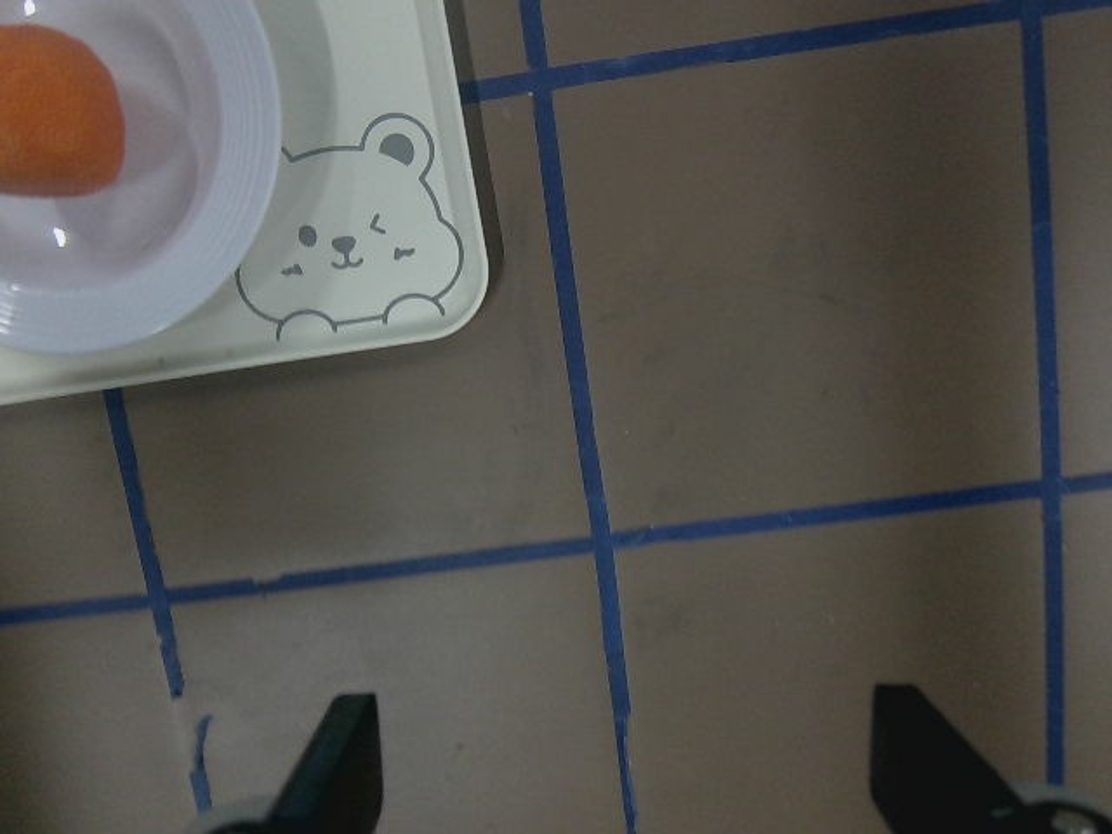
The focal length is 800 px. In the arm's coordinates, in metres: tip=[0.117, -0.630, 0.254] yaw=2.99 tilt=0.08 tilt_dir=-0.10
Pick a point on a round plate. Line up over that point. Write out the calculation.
Round plate: pixel (113, 264)
Spot straight below the gripper: (624, 478)
Gap right in the picture ≈ -0.254 m
Gap up in the picture ≈ 0.116 m
Picture right, in the arm's axes = (cos(yaw), sin(yaw)) = (cos(2.99), sin(2.99)) = (-0.989, 0.151)
Picture up, in the arm's axes = (-sin(yaw), cos(yaw)) = (-0.151, -0.989)
Move = gap right × picture right + gap up × picture up = -0.254 × (-0.989, 0.151) + 0.116 × (-0.151, -0.989) = (0.234, -0.153) m
New position = tip + move = (0.117, -0.630) + (0.234, -0.153) = (0.351, -0.783) m
Distance to move = √(0.234² + (-0.153)²) = 0.280 m
Lined up before moving (within 0.02 m)? 0.280 ≥ 0.02, so no
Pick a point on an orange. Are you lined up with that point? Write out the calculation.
Orange: pixel (59, 99)
Spot straight below the gripper: (624, 478)
Gap right in the picture ≈ -0.239 m
Gap up in the picture ≈ 0.182 m
Picture right, in the arm's axes = (cos(yaw), sin(yaw)) = (cos(2.99), sin(2.99)) = (-0.989, 0.151)
Picture up, in the arm's axes = (-sin(yaw), cos(yaw)) = (-0.151, -0.989)
Move = gap right × picture right + gap up × picture up = -0.239 × (-0.989, 0.151) + 0.182 × (-0.151, -0.989) = (0.209, -0.216) m
New position = tip + move = (0.117, -0.630) + (0.209, -0.216) = (0.326, -0.846) m
Distance to move = √(0.209² + (-0.216)²) = 0.301 m
Lined up (within 0.02 m)? 0.301 ≥ 0.02, so no
